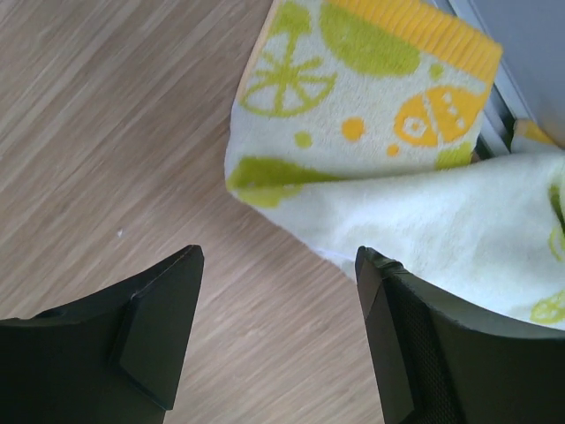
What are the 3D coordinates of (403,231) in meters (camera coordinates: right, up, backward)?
(0.067, -0.011, -0.195)

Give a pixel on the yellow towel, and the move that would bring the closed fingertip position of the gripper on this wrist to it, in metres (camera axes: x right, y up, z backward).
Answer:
(380, 133), offset (0.054, 0.059, -0.031)

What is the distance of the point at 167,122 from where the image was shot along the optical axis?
0.591ft

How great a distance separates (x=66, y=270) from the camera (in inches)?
8.01

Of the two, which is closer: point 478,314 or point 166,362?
point 478,314

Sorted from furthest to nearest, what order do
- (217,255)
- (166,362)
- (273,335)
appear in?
1. (273,335)
2. (217,255)
3. (166,362)

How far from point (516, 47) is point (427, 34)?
64mm

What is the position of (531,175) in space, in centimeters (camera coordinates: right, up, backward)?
(15.3, 2.2, -21.1)

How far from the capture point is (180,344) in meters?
0.118

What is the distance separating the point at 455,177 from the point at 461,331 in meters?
0.147

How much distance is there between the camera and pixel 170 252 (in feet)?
0.677

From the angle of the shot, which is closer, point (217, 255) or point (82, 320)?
point (82, 320)

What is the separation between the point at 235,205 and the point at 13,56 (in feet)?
0.418

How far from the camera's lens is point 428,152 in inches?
7.26

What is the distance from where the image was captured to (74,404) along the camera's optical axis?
6.5 centimetres

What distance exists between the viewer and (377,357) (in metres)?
0.118

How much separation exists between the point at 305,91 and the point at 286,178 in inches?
1.75

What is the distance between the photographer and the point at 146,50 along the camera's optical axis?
0.549ft
